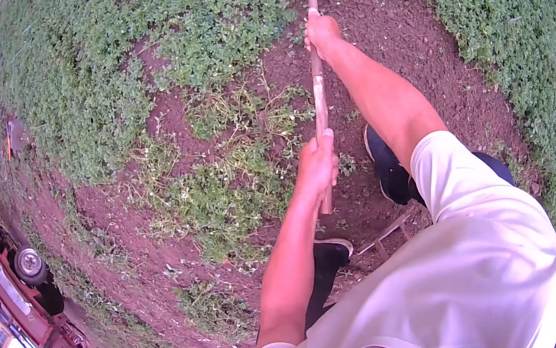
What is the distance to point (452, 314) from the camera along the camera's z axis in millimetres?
124

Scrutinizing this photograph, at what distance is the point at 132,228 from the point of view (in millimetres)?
957

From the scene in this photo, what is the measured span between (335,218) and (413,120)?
0.576m

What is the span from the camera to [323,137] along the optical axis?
0.407m

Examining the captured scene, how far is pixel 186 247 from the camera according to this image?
911mm

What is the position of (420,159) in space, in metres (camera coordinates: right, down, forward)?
(0.159, -0.015, 0.228)

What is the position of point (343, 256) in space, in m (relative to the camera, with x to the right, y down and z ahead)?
(0.217, 0.284, 0.741)

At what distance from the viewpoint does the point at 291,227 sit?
0.377 m

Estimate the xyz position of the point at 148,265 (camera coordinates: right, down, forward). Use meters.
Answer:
(-0.692, 0.488, 1.035)

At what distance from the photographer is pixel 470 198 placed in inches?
6.21

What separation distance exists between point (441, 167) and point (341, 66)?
9.67 inches

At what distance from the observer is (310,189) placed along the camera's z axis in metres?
0.379

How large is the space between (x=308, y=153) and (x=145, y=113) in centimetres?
54.3

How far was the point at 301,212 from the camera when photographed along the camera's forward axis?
0.377 metres

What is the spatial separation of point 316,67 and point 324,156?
7.14 inches

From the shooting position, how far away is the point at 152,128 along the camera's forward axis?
73.4 centimetres
